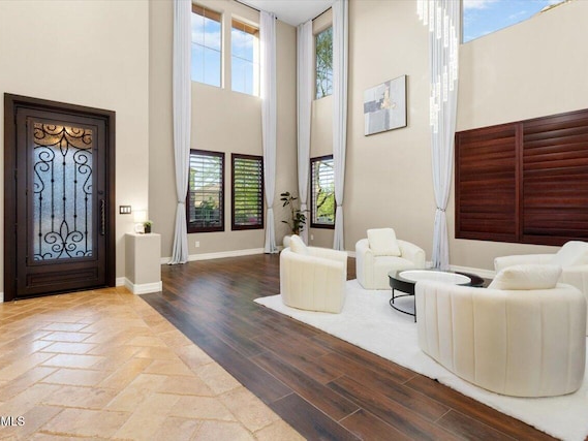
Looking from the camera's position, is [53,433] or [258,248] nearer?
[53,433]

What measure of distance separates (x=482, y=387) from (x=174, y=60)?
7.36 metres

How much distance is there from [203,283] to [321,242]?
13.6 feet

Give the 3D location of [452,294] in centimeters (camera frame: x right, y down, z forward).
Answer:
(106, 50, 224)

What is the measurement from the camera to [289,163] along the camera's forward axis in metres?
8.90

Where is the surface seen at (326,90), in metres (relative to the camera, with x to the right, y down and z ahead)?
(0.81, -3.35, 8.49)

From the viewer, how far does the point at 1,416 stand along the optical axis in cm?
182

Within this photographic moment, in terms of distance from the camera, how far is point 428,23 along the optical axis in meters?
6.11

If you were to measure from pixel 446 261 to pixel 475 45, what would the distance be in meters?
3.69

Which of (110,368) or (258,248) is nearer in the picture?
(110,368)

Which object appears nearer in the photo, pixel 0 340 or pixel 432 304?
pixel 432 304

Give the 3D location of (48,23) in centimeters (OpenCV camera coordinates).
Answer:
(-327, -262, 424)

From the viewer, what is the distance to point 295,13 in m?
8.30

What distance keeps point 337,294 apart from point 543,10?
16.9 feet

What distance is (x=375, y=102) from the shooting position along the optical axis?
23.4 ft

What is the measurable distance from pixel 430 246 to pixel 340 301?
3.38 meters

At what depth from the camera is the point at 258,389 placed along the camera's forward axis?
2.15 m

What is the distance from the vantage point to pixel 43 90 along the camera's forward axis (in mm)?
4212

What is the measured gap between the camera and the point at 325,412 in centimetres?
191

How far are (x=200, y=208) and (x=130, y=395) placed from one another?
18.3ft

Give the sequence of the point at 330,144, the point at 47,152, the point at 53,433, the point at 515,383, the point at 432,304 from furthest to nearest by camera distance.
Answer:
the point at 330,144
the point at 47,152
the point at 432,304
the point at 515,383
the point at 53,433

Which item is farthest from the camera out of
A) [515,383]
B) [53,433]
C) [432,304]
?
[432,304]

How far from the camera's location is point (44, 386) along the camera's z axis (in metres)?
2.14
